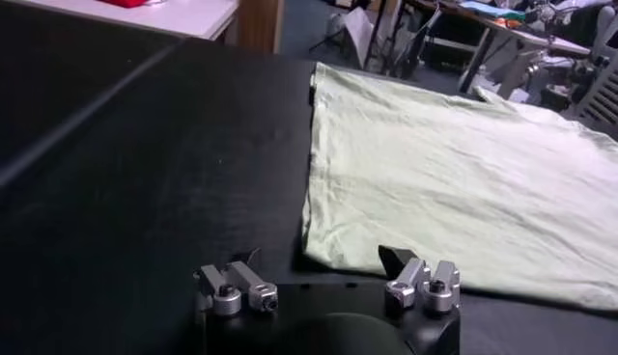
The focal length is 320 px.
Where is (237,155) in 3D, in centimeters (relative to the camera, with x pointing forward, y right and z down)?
(33.3, -7.6, -2.4)

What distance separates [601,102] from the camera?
4.273 feet

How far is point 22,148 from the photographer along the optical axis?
0.924 feet

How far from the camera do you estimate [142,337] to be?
183 mm

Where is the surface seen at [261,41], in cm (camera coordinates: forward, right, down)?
(105.2, -16.2, -45.4)

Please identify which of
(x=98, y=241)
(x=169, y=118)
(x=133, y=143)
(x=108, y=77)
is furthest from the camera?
(x=108, y=77)

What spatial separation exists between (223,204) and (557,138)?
55.7 cm

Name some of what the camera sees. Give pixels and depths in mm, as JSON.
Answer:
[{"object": "shirt", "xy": [463, 182], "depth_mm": 372}]

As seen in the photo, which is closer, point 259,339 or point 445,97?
point 259,339

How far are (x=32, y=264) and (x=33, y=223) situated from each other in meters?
0.038

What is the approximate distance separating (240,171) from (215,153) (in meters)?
0.037

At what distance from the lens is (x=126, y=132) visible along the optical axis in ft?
1.078

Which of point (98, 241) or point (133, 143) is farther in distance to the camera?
point (133, 143)

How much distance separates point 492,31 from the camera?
2.107 meters

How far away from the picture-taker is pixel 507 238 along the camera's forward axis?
0.307 m

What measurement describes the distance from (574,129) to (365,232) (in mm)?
542

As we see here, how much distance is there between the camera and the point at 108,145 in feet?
1.010

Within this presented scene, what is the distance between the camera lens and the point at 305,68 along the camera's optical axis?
565mm
